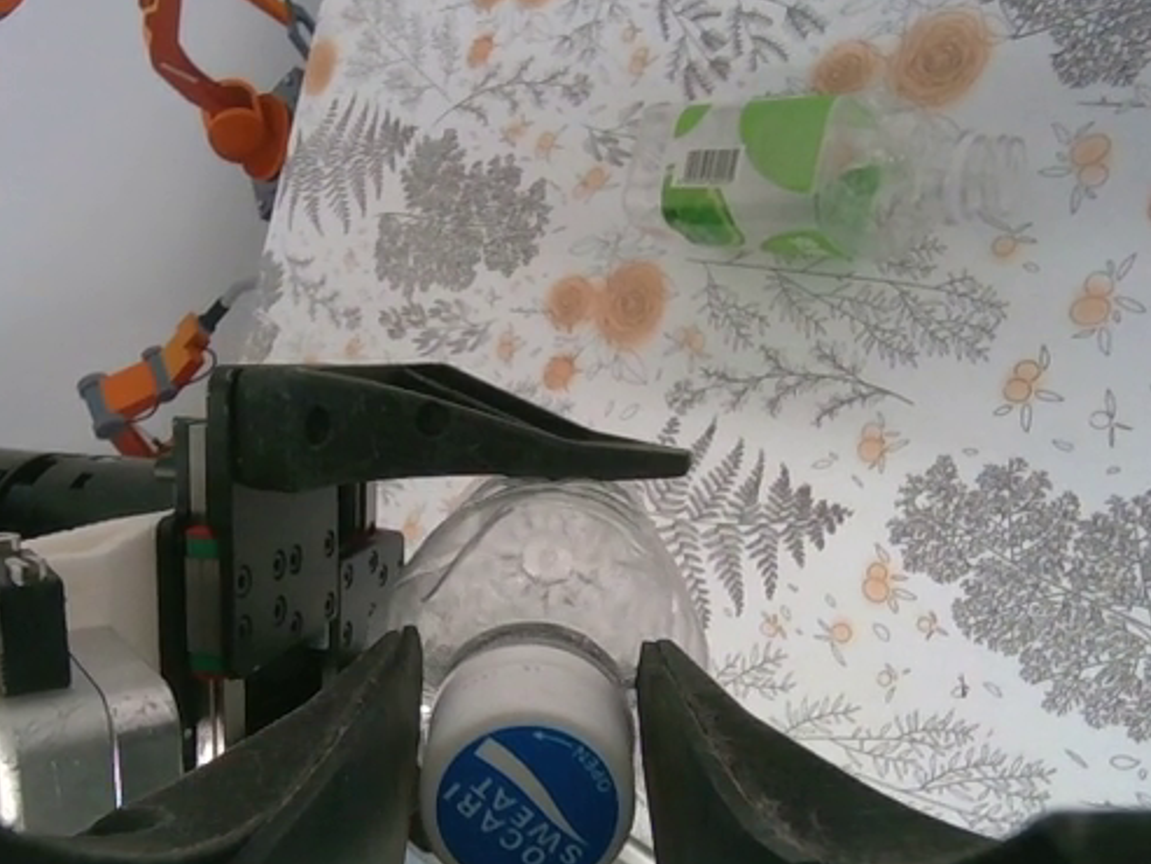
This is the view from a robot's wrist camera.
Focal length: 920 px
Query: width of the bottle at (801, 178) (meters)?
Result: 0.063 meters
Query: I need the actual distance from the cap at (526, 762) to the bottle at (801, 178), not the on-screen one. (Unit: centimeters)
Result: 31.1 centimeters
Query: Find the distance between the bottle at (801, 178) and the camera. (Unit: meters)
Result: 0.358 meters
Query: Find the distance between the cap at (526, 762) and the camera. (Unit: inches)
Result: 4.7 inches
